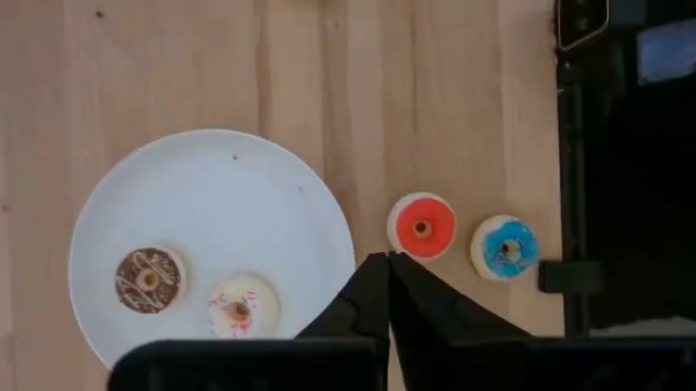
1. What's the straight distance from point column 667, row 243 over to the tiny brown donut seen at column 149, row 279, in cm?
40.8
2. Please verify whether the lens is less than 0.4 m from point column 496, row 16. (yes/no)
yes
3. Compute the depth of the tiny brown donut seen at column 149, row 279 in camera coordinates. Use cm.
24.6
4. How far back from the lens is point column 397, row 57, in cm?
27.4
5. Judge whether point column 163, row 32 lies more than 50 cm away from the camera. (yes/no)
no
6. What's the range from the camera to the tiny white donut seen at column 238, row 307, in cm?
25.2
